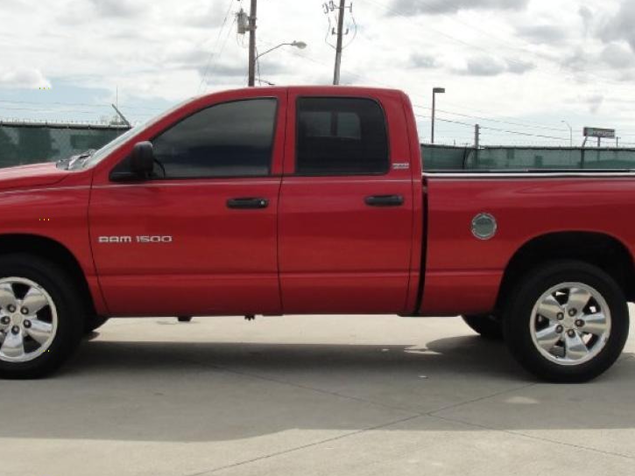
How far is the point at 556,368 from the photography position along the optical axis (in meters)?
6.56

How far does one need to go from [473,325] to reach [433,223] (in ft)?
6.86

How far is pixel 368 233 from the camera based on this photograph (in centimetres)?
642

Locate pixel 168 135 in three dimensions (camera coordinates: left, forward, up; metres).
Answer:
(1.03, 6.53, 0.71)

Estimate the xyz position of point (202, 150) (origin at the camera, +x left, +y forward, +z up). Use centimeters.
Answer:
(79, 651, 60)

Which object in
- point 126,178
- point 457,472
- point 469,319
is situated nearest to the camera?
point 457,472

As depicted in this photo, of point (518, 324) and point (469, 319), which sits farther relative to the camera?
point (469, 319)

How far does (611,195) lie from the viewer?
6534mm

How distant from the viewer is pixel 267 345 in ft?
25.9

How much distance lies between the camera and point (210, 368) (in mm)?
6939

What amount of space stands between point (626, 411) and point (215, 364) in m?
2.95

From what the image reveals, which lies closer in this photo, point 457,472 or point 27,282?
point 457,472

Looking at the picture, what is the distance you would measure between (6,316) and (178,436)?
6.26ft

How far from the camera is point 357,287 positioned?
21.3 ft

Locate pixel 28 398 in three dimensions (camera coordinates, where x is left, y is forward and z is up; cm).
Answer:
(183, 598, -102)

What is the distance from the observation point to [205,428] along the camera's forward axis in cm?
538

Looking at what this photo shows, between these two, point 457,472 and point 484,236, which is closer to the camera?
point 457,472

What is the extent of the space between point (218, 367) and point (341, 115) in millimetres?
2054

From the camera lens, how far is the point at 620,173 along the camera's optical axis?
6782 millimetres

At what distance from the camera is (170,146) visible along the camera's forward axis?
21.4ft

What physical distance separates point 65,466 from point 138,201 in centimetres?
220

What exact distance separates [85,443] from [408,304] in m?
2.52

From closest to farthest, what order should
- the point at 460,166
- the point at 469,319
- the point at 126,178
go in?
the point at 126,178 < the point at 469,319 < the point at 460,166
